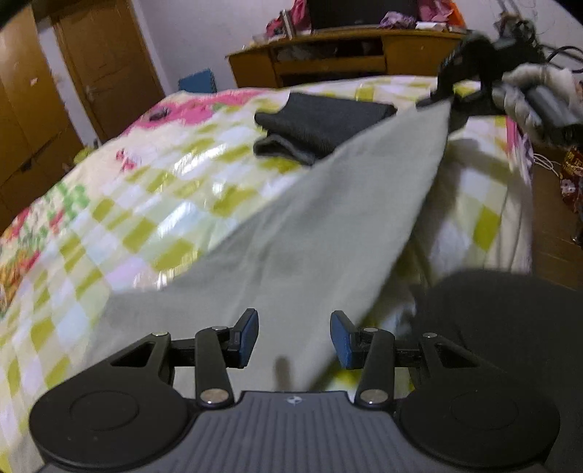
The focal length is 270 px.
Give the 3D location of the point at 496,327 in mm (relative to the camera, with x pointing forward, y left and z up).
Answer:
(149, -145, -56)

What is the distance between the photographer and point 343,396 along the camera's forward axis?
6.0cm

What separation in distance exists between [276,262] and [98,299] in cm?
24.9

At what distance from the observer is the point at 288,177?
1.234 feet

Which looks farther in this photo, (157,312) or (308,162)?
(308,162)

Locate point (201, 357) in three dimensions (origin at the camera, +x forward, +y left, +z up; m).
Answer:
(0.078, 0.029, -0.034)

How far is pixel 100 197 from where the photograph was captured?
0.519 metres

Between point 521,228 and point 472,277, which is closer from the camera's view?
point 472,277

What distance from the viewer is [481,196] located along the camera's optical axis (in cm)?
27.0

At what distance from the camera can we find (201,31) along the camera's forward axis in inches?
73.42

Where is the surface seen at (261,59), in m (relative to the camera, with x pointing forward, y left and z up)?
(1.302, 0.189, 1.109)

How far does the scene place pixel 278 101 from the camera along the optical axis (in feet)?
2.214

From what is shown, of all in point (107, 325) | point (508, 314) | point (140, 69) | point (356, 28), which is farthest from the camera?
point (140, 69)

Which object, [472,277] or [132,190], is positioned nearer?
[472,277]

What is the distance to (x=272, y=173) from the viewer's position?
0.392 m

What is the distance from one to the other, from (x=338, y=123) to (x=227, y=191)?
8.78 inches

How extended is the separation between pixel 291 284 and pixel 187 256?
0.153 metres

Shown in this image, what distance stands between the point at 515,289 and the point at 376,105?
415 mm

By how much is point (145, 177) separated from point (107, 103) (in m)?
2.600

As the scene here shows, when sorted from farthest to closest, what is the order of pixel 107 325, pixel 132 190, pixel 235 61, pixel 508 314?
pixel 235 61 > pixel 132 190 > pixel 107 325 > pixel 508 314

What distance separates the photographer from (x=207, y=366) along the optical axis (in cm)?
7.3

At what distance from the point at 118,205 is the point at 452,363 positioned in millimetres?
580

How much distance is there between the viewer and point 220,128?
60.3 cm
